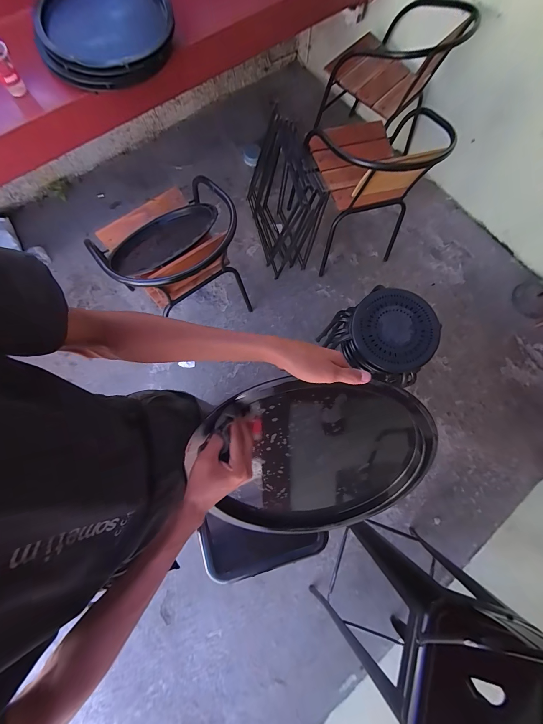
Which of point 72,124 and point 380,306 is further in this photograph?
point 72,124

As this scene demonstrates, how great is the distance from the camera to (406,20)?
1526mm

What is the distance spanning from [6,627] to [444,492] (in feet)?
5.458

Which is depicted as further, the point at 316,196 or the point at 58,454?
the point at 316,196

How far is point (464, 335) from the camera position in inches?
64.13

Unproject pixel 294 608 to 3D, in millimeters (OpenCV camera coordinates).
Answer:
(104, 1123, 1203)

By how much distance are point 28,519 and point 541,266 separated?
2.504 meters

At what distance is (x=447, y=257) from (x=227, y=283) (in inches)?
55.16

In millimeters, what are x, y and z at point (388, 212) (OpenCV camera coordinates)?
(771, -971, 1880)

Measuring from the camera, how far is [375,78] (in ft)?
5.225

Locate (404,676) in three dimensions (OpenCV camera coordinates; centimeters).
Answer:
(31.7, 74.8, 61.6)

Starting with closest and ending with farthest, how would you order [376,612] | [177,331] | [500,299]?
1. [177,331]
2. [376,612]
3. [500,299]

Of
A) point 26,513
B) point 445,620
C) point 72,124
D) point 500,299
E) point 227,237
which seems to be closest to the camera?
point 26,513

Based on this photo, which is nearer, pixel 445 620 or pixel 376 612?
pixel 445 620

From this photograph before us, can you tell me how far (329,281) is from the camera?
1.671 meters

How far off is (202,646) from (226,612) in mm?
163

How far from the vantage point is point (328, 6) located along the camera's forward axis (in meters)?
1.431

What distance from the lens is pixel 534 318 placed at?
1.669m

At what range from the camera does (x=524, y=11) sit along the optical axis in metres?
1.248

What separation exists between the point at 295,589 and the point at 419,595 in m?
0.776

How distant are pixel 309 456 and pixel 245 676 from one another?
1.070 meters

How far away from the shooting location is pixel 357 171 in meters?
1.355

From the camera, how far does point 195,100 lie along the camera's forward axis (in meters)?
1.933
